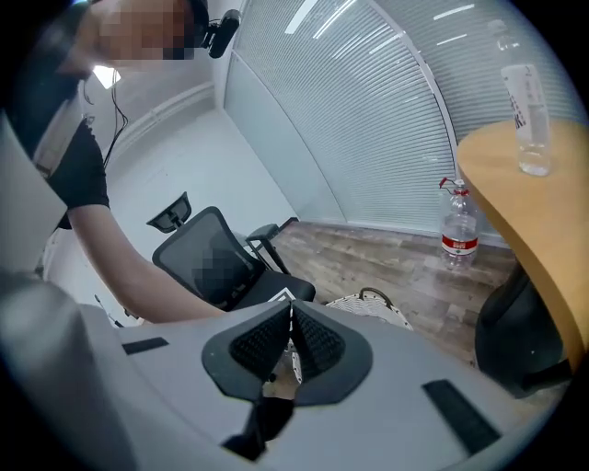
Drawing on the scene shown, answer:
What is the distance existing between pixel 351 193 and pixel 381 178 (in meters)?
0.361

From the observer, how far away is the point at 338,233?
1.612 meters

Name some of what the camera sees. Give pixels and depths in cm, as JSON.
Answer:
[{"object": "basket", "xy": [377, 305], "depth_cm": 42.4}]

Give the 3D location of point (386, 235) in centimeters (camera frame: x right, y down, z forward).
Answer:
(84.3, 1.7, 112.9)

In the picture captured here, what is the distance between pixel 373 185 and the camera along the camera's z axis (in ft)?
3.337

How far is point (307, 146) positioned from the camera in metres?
1.244

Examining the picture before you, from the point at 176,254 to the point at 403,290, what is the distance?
1433mm

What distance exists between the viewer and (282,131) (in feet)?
4.295

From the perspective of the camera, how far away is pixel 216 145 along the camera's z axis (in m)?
1.932

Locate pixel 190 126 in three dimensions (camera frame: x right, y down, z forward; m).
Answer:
(-1.790, -1.848, 1.676)

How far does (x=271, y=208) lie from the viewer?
8.205 ft

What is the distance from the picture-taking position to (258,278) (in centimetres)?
89.3

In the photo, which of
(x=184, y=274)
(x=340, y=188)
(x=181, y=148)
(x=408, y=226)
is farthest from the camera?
(x=181, y=148)

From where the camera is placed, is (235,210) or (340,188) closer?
(340,188)

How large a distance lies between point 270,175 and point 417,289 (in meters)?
2.470

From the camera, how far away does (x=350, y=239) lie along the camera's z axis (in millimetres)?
1395

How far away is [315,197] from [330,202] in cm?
25.2
